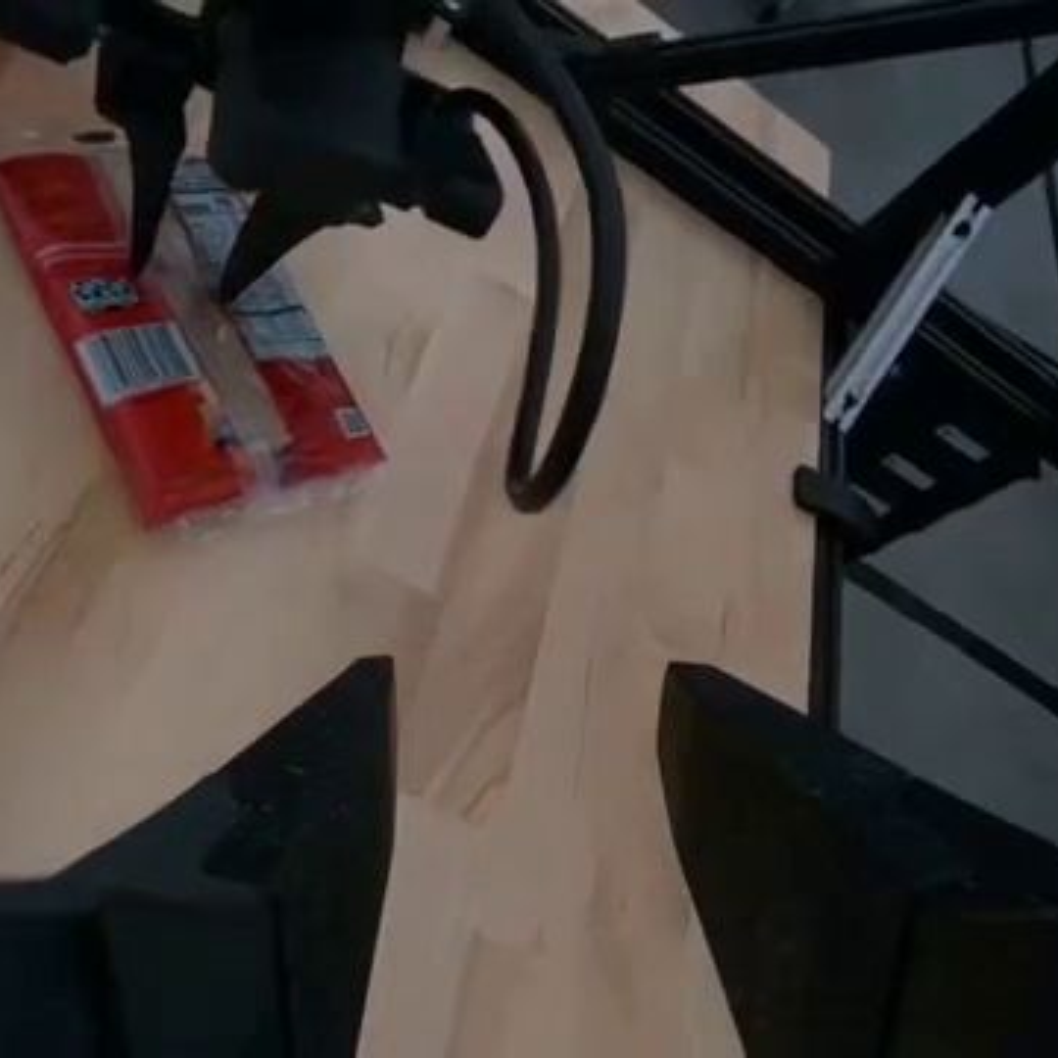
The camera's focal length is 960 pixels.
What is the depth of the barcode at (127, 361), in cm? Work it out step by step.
Real span ≈ 3.9 cm
Edges: (87, 373), (186, 344)
Span in the image = √((186 - 87)² + (373 - 344)²) = 103 px
Distance = focal length · real span / span in the image = 960 · 3.9 / 103 = 36.3 cm
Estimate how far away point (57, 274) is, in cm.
35.1
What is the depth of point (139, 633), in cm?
32.4
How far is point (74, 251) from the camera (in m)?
0.359
